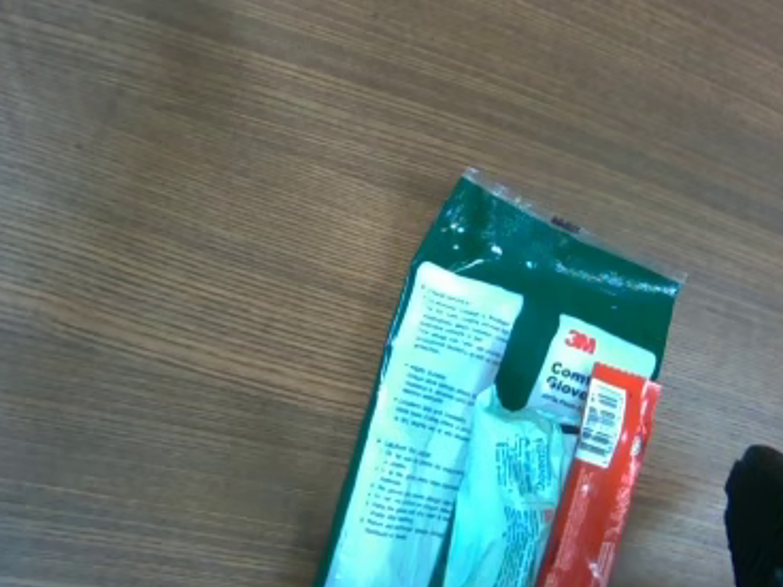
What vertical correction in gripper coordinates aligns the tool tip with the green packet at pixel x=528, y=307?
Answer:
It's 3.5 inches down.
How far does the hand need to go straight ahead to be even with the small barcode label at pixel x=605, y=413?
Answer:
5.9 inches.
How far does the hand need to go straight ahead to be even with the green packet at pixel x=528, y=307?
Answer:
7.8 inches.
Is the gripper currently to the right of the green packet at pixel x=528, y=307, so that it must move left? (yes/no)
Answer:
no
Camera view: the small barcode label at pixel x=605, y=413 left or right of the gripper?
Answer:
Right, judging by the image.
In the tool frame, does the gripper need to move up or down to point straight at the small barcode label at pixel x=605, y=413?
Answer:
Move the gripper down.
